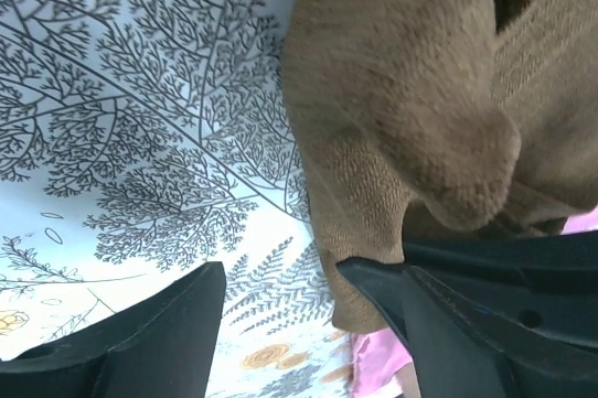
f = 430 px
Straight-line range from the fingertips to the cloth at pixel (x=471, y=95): 3 inches.
